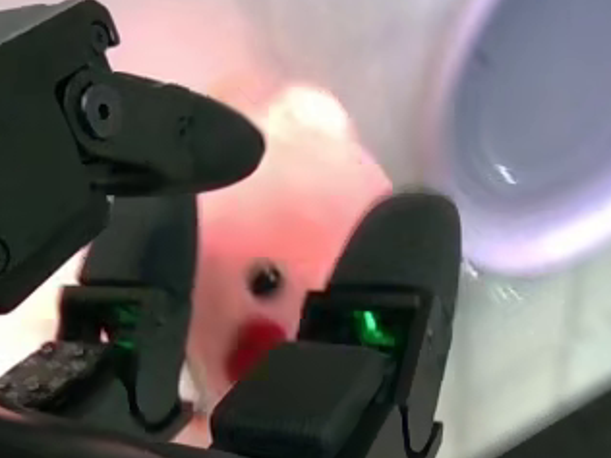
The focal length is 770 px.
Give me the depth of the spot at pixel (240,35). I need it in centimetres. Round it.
26cm
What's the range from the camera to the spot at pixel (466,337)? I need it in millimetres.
435mm
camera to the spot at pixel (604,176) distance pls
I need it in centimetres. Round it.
39cm
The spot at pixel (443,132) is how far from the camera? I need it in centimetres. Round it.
32cm
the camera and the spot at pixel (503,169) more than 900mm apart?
No
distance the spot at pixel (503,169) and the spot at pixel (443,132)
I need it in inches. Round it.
2in
